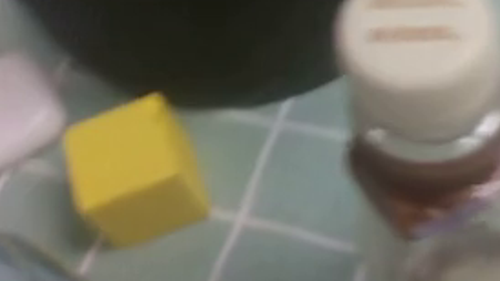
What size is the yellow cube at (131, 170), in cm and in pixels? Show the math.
Real size ≈ 5.1 cm
Edge pixels: (108, 111), (157, 237)
Size in the image = √((157 − 108)² + (237 − 111)²) = 135 px
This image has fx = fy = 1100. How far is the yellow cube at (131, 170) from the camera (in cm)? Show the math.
Distance from the camera = focal length × real size / size in the image = 1100 × 5.1 / 135 = 41.6 cm
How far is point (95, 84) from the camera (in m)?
0.458
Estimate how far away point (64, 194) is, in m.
0.426
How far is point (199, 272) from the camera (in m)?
0.403
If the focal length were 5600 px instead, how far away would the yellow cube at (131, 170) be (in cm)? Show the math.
Distance from the camera = focal length × real size / size in the image = 5600 × 5.1 / 135 = 211.6 cm
